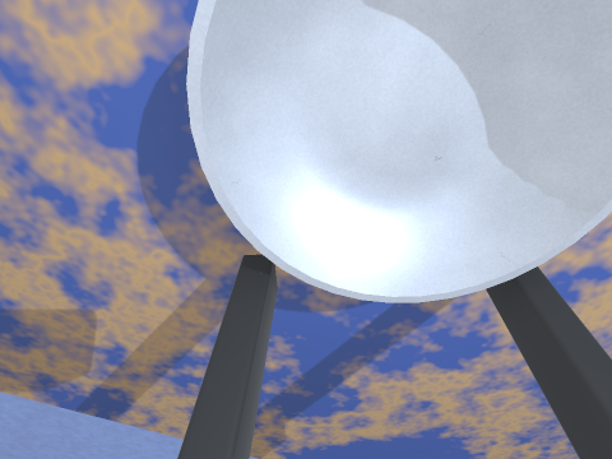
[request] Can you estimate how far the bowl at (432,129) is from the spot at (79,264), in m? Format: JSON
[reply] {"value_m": 0.15}
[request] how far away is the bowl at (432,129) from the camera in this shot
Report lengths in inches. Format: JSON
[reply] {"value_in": 4}
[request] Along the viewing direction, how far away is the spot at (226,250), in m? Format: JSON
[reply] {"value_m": 0.14}
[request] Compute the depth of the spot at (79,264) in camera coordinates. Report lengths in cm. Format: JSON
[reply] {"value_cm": 15}
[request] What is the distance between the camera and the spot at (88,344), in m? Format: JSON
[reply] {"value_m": 0.18}
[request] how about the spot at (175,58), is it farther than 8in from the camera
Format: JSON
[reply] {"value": false}
